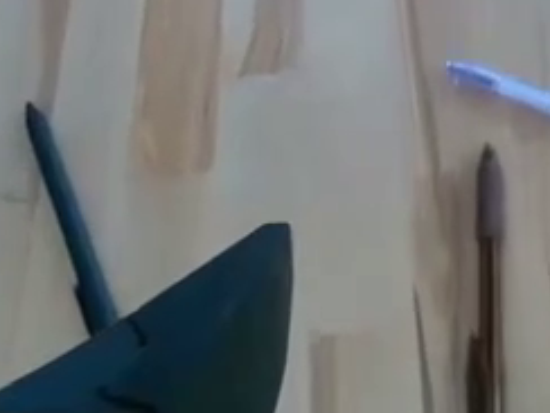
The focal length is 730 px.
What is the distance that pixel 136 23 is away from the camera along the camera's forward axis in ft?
1.292

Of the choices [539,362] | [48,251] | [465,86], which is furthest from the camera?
[48,251]

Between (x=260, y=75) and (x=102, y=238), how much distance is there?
10.4 cm

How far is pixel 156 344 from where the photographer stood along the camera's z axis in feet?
0.235

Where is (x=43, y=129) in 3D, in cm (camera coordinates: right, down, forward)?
(-11.1, -3.8, 37.6)

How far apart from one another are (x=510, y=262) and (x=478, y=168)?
0.144 ft

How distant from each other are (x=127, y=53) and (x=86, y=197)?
0.264 ft

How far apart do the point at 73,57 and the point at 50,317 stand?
137 millimetres

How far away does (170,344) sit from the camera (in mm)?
71

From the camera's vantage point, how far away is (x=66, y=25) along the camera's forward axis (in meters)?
0.406

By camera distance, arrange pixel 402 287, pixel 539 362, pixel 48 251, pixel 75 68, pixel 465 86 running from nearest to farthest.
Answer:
pixel 539 362 < pixel 402 287 < pixel 465 86 < pixel 48 251 < pixel 75 68

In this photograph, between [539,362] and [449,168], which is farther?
[449,168]

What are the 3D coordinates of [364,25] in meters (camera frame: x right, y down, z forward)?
(0.044, -0.089, 0.354)

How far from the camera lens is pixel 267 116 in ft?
1.145

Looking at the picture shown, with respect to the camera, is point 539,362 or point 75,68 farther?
point 75,68

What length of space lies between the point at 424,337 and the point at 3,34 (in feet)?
0.922

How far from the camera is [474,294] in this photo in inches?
11.42

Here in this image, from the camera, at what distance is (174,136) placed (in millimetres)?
359

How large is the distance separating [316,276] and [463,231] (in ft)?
0.210

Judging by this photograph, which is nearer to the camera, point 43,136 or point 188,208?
point 188,208

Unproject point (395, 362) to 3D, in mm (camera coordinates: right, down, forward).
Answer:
(48, 60, 290)

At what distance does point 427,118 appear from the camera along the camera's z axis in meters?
0.325

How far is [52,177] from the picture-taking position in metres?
0.361
